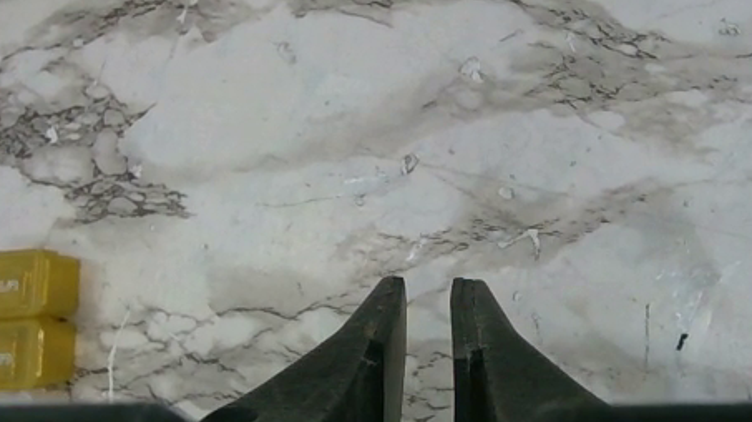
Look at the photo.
Query: How much more forward travel do the fingers need to be level with the yellow box located at (9, 284)? Round it.
Result: 7 cm.
Query: lateral delta fingertips to the yellow box located at (9, 284)
Round it.
Result: Left: 18 cm.
